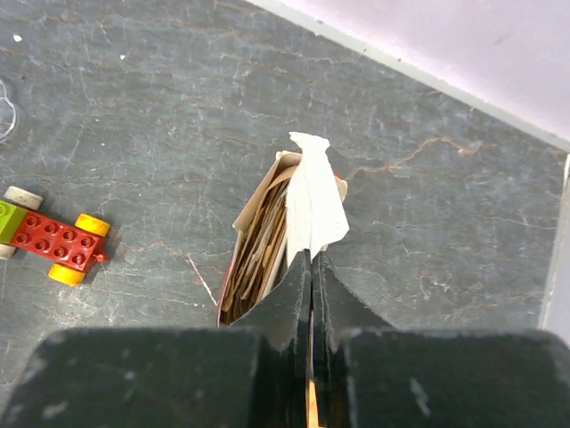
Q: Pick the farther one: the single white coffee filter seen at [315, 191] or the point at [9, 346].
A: the point at [9, 346]
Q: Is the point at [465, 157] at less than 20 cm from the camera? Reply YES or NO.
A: NO
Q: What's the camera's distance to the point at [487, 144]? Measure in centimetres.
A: 45.6 cm
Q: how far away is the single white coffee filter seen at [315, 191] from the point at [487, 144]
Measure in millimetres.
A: 397 mm
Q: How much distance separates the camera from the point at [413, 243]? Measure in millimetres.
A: 422 mm
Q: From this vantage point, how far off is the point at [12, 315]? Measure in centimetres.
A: 36.4 cm
